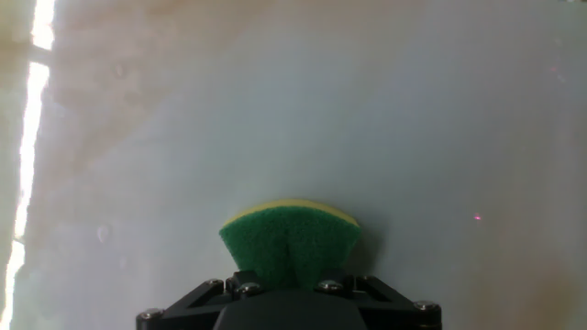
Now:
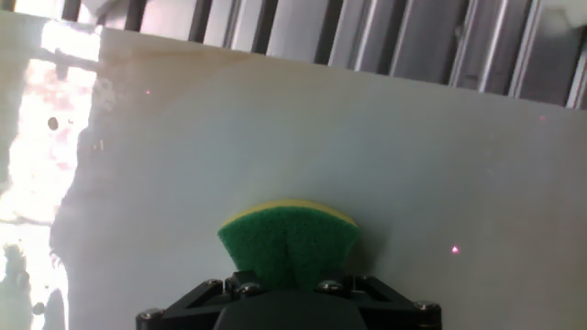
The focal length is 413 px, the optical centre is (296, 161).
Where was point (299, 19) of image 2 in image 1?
out of view
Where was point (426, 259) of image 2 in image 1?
[507, 173]
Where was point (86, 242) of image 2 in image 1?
[166, 188]
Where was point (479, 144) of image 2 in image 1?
[548, 52]
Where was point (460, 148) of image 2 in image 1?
[531, 57]
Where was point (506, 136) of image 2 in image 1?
[574, 41]
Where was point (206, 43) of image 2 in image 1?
out of view
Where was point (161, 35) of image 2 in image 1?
out of view
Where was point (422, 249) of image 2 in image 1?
[502, 163]
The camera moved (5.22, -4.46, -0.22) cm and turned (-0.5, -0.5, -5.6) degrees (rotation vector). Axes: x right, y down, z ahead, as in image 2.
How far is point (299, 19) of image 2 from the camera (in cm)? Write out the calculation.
In image 1: out of view, so can't triangulate
Depth ≈ 26.0 cm
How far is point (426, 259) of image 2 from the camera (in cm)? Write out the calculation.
In image 1: (507, 173)
Lens distortion: small
With the camera's turn undone = (507, 173) rotated by (0.5, 0.5, 5.6) degrees = (509, 190)
Disparity in x = 509 − 426 = 83 px
Pixels from centre = 509 − 296 = 213 px
Depth = (focal length × move right − pixels from centre × move ahead) ÷ disparity = (413 × 5.22 − 213 × (-0.22)) ÷ 83 = (2155.86 − (-46.86)) ÷ 83 = 2202.72 ÷ 83 = 26.5 cm
